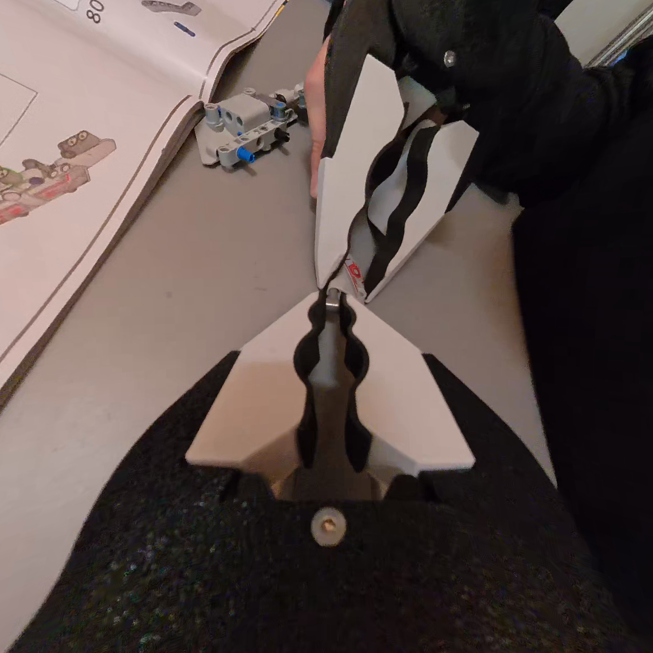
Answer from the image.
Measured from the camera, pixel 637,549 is 0.159 m away.
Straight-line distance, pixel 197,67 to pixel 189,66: 0.005 m.
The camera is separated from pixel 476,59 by 0.128 m.
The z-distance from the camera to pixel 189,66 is 0.166 m.
